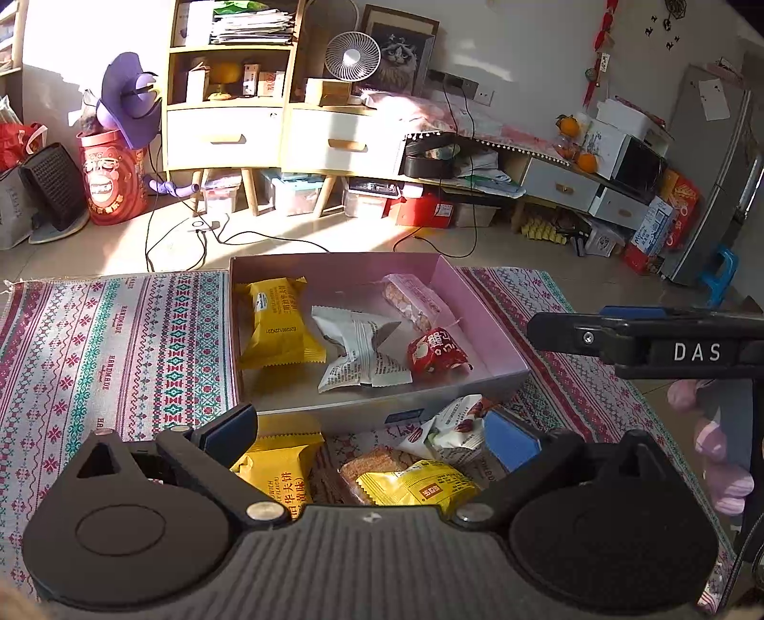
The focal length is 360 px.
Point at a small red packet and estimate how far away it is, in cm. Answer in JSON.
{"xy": [433, 354], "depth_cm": 31.5}
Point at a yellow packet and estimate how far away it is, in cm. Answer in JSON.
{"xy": [282, 338], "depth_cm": 28.5}
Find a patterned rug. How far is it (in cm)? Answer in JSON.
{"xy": [128, 354], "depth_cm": 28.1}
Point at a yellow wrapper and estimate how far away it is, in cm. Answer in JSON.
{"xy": [277, 463], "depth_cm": 20.5}
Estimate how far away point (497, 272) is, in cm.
52.1
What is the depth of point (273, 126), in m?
0.93
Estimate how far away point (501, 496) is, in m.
0.06
